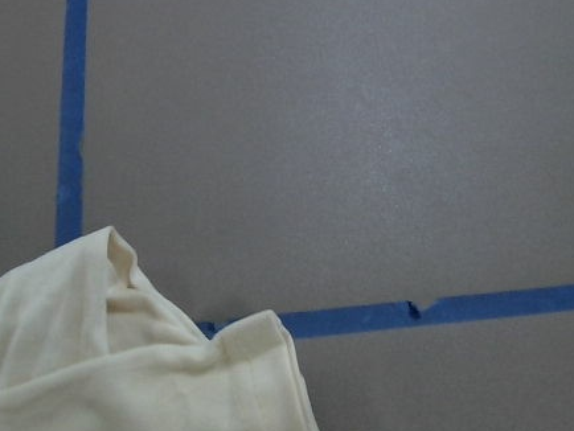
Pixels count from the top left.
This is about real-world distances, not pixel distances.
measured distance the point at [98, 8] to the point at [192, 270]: 14.2 cm
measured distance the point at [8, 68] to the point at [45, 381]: 14.7 cm
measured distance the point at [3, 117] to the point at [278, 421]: 17.2 cm
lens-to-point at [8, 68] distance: 27.0 cm
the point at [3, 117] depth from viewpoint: 25.8 cm
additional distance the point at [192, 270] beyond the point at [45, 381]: 3.7 cm
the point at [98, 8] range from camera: 28.8 cm
